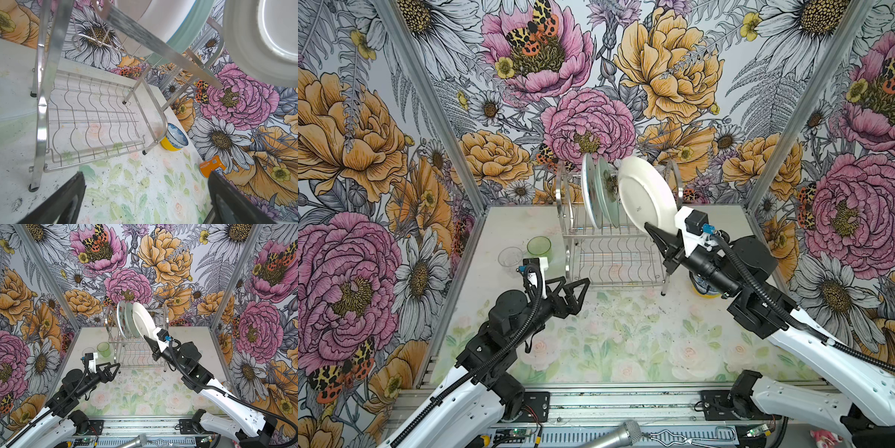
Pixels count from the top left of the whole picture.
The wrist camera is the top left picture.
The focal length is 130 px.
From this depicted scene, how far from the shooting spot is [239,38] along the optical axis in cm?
17.2

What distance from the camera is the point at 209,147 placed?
0.767m

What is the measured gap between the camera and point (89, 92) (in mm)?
476

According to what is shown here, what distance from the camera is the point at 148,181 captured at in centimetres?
41.4

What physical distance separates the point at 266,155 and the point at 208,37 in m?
0.676

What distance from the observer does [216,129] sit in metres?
0.743

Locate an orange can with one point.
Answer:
(212,166)

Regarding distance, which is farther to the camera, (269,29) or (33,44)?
(33,44)

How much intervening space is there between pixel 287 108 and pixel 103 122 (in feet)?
2.549

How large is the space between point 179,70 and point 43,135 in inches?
34.54

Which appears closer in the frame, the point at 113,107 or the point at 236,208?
the point at 236,208

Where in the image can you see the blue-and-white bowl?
(178,134)

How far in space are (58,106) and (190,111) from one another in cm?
73.1

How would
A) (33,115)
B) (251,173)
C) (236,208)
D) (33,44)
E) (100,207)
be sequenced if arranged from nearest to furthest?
(236,208) < (100,207) < (33,115) < (33,44) < (251,173)

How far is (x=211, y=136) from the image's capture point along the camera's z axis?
30.03 inches

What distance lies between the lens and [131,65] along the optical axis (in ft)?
2.382

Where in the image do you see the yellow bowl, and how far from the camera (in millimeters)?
(166,145), 534 millimeters

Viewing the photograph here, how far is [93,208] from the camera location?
283 mm

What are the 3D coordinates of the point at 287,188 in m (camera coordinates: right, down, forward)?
(0.591, 0.302, 0.557)

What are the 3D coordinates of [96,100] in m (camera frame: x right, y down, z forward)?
(-0.201, -0.041, 0.478)
